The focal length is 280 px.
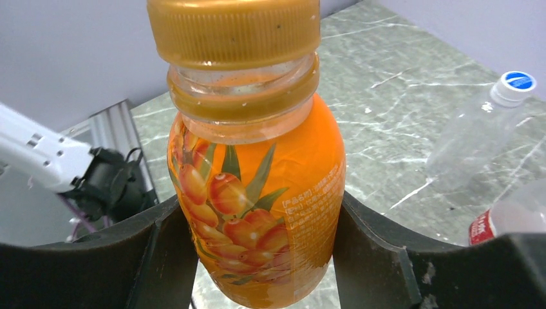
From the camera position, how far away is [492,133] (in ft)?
1.07

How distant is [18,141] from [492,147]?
0.57 meters

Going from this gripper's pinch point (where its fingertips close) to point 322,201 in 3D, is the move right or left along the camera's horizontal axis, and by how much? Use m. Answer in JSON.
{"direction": "right", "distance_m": 0.019}

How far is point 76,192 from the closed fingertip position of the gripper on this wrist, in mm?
347

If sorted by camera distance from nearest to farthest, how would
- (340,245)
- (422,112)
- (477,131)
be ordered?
(340,245)
(477,131)
(422,112)

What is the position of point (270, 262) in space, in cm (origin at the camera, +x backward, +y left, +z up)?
(-9.1, 0.2, -3.6)

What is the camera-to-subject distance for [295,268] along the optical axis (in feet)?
0.32

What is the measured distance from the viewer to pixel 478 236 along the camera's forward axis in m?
0.34

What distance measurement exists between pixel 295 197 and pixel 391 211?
0.41 m

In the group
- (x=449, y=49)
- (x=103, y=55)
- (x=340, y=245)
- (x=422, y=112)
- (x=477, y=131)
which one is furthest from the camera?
(x=449, y=49)

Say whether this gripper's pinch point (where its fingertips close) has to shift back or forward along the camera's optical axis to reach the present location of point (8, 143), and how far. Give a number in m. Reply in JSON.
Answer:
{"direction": "forward", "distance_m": 0.163}

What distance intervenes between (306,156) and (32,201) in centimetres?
68.8

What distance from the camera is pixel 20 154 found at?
322 millimetres

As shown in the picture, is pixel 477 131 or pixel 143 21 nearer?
pixel 477 131

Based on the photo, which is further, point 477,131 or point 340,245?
point 477,131

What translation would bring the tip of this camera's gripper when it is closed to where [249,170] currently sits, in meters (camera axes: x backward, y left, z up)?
(0.076, 0.002, 0.014)

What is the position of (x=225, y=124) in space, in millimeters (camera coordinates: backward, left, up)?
(-69, 13, 7)

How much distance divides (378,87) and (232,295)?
0.56m

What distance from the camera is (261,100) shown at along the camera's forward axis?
6.6 centimetres

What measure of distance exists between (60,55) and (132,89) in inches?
6.00

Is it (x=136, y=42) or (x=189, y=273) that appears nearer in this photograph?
(x=189, y=273)

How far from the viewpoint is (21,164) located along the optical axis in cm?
33.0

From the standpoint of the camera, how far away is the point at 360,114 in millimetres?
557

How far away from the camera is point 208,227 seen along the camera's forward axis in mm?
82

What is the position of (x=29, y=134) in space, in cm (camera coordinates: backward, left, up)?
(-32.8, 29.5, 2.3)

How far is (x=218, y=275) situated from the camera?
102mm

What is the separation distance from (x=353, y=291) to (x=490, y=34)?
662 mm
